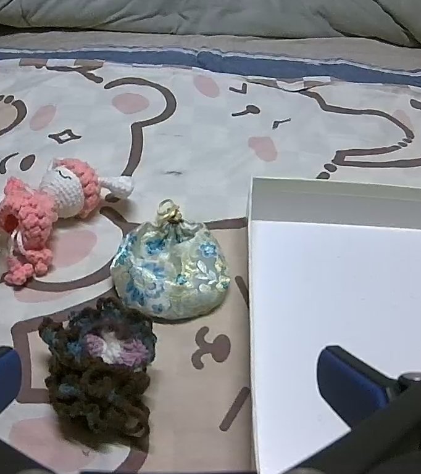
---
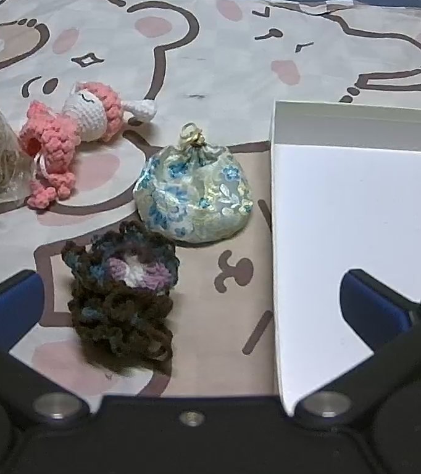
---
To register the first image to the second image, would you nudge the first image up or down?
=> Up
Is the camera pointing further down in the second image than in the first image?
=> Yes
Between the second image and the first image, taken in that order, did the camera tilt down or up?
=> Up
